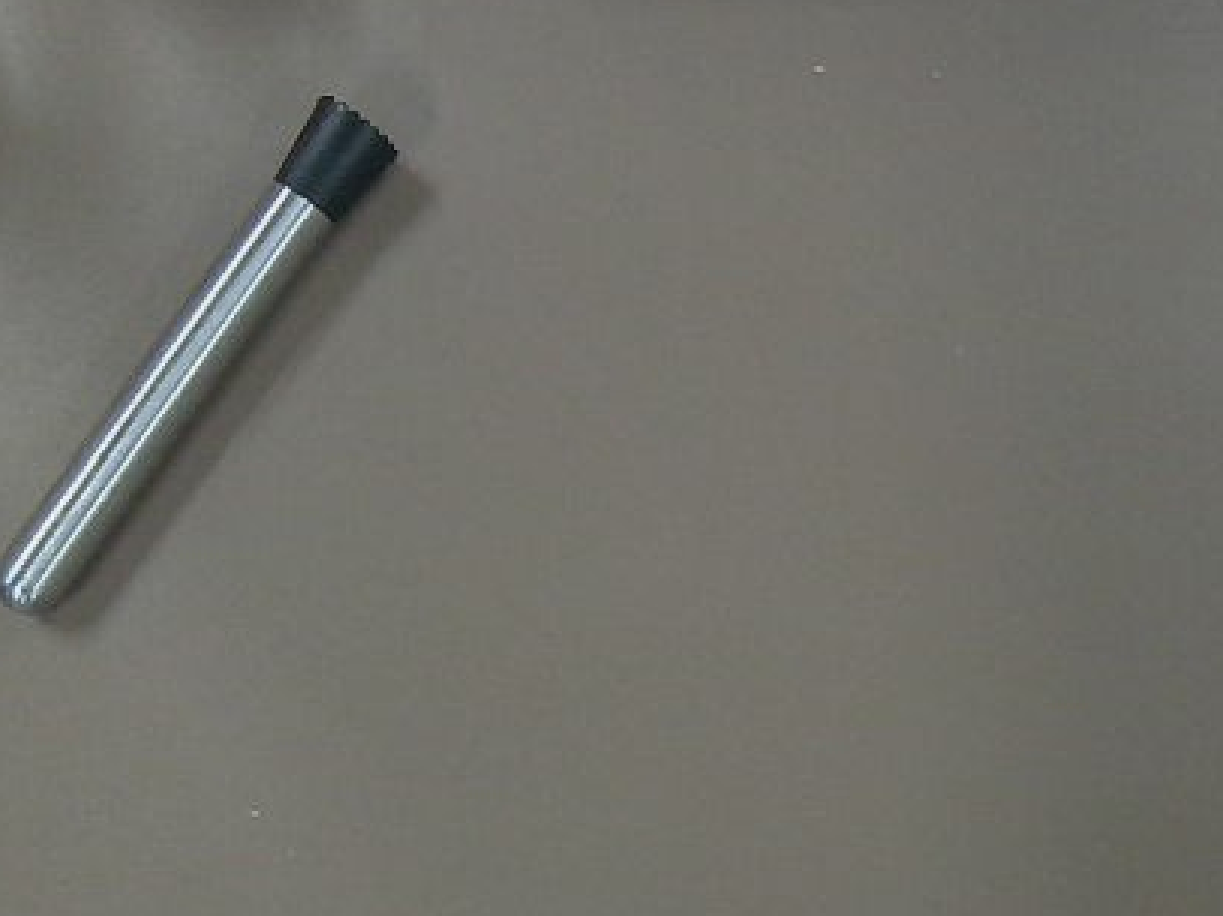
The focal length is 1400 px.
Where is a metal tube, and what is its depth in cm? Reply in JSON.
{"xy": [181, 394], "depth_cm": 48.8}
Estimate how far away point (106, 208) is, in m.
0.514
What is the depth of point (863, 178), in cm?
50.9
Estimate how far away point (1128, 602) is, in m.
0.486
